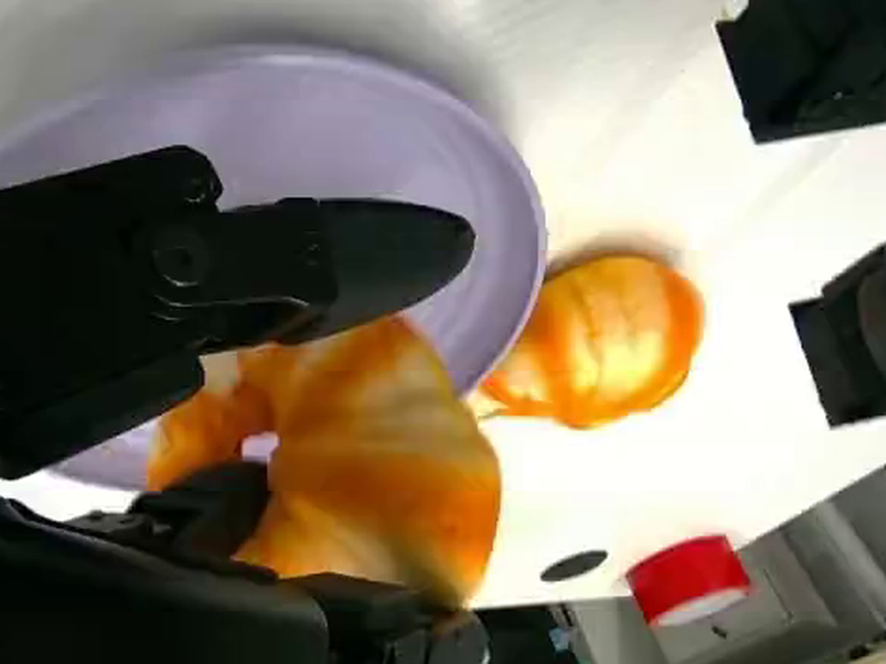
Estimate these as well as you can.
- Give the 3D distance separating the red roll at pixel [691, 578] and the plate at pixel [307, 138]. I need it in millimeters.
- 547 millimetres
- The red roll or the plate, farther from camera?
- The red roll
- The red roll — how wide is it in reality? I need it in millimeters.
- 97 millimetres
